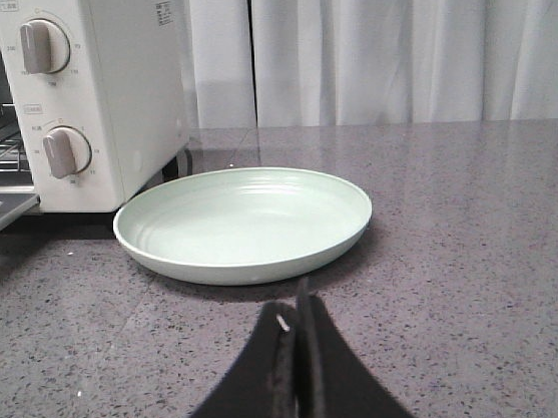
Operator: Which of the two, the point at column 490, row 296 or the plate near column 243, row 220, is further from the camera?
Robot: The plate near column 243, row 220.
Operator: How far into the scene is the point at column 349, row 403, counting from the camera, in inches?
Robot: 2.9 in.
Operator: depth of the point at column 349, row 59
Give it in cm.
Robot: 70.8 cm.
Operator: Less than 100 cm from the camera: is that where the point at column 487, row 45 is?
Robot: Yep.
